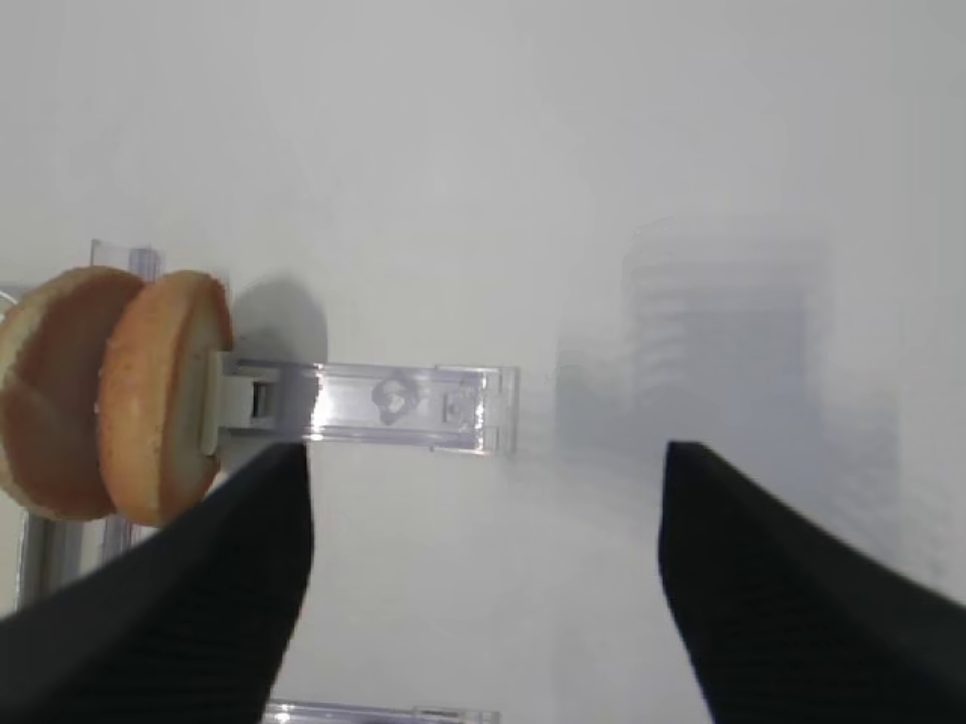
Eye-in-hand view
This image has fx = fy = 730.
[INFO] max dimension of the bun at 156,471 (metres): 0.086
